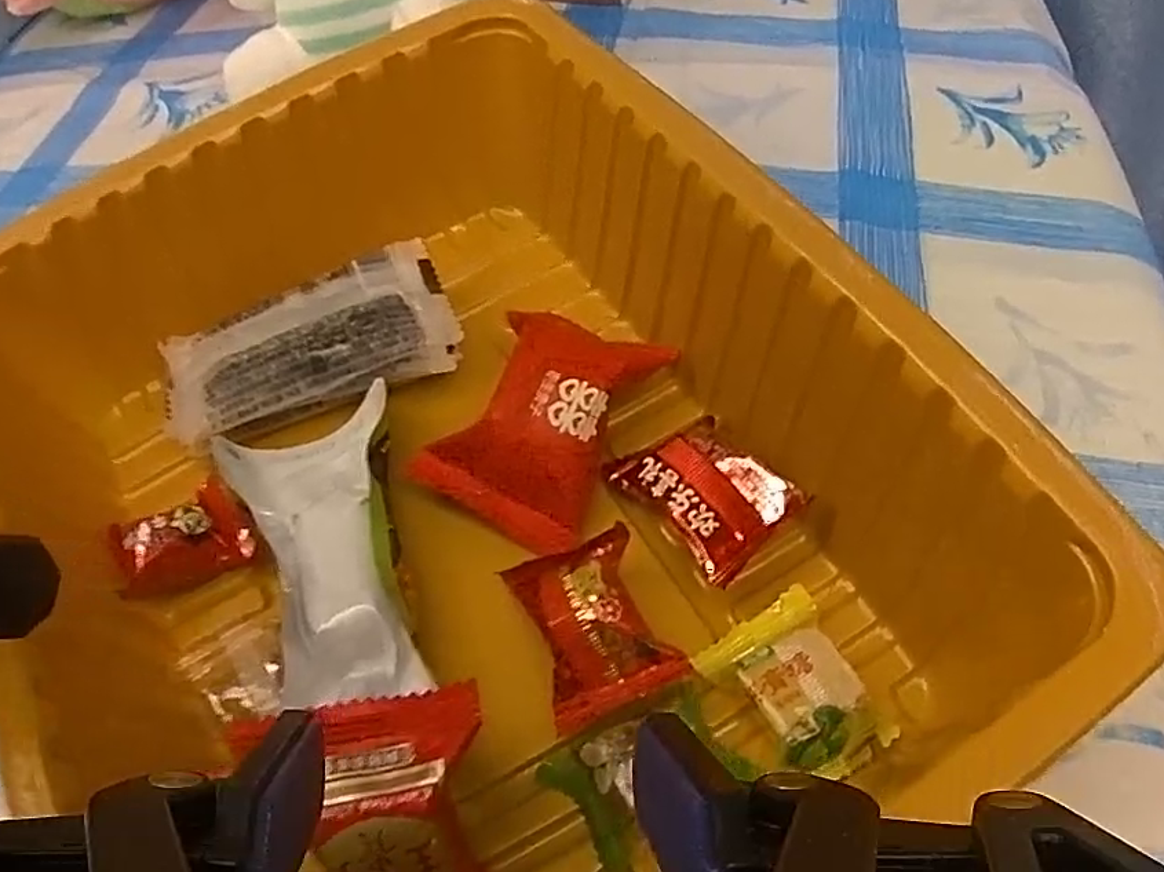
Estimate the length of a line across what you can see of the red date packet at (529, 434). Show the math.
Physical span ≈ 5.6 cm
Edges: (485, 518), (586, 330)
Span in the image = √((586 - 485)² + (518 - 330)²) = 213 px
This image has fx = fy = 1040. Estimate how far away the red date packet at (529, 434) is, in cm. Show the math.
Depth = focal length × physical span / span in the image = 1040 × 5.6 / 213 = 27.3 cm
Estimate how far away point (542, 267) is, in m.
0.320
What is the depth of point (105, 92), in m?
0.453
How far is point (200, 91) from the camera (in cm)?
43.5
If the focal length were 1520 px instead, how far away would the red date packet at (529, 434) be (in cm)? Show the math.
Depth = focal length × physical span / span in the image = 1520 × 5.6 / 213 = 40.0 cm
